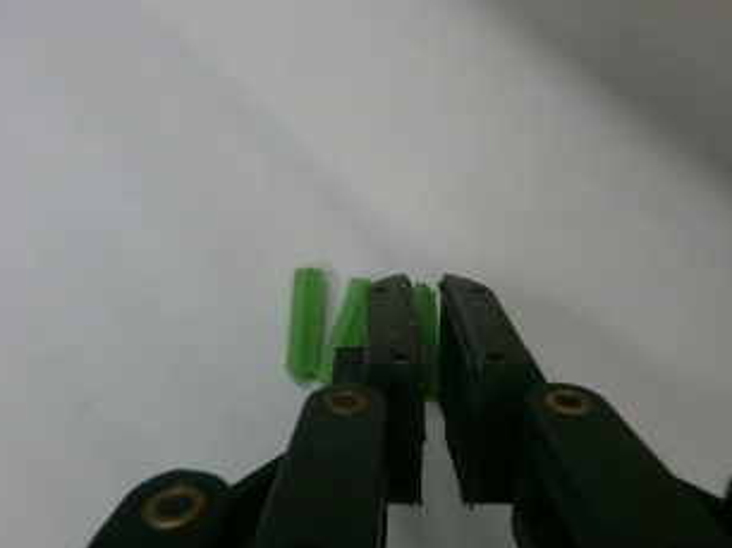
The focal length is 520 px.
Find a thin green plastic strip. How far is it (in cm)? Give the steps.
Pixel: (307, 283)
Edges: (300, 379), (310, 269)
Size in the image = √((310 − 300)² + (379 − 269)²) = 110 px
Physical size ≈ 2.5 cm
Distance = focal length × physical size / size in the image = 520 × 2.5 / 110 = 11.8 cm
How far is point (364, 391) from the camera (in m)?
0.074
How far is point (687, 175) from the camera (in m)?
0.122
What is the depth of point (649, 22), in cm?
13.3
